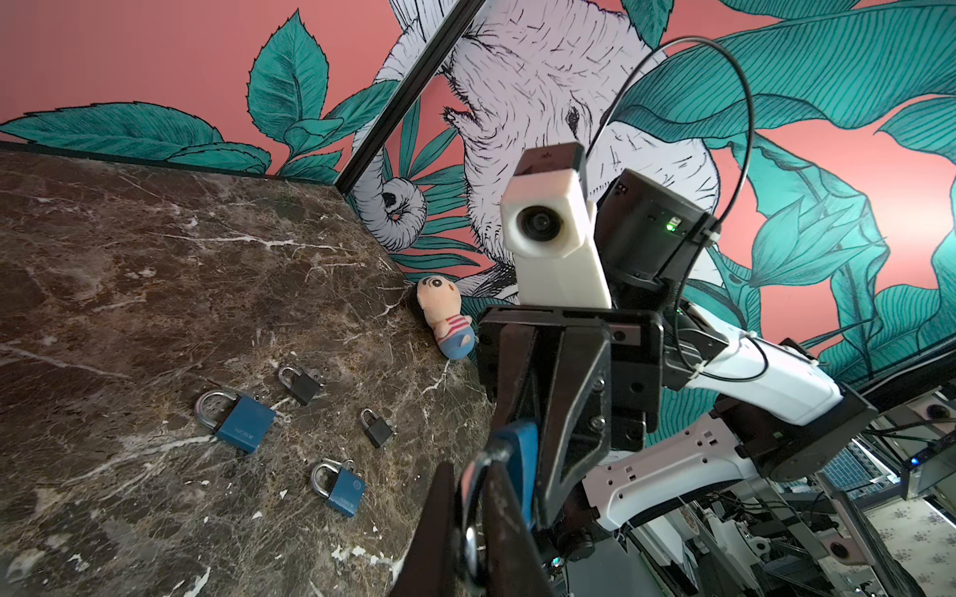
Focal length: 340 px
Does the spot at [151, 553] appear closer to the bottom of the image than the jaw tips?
Yes.
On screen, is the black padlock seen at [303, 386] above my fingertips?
Yes.
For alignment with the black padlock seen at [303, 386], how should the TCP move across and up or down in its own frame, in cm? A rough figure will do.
The sideways and vertical offset from the gripper's axis to the black padlock seen at [303, 386] is 20 centimetres left and 20 centimetres down.
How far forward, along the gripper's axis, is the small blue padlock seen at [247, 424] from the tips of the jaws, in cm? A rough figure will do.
Estimated 19 centimetres.
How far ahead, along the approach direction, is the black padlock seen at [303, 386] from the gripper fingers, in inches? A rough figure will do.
10 inches along the approach axis.
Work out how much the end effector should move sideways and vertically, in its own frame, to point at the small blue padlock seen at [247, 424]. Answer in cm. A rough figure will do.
The alignment correction needed for the small blue padlock seen at [247, 424] in gripper coordinates is 22 centimetres left and 18 centimetres down.
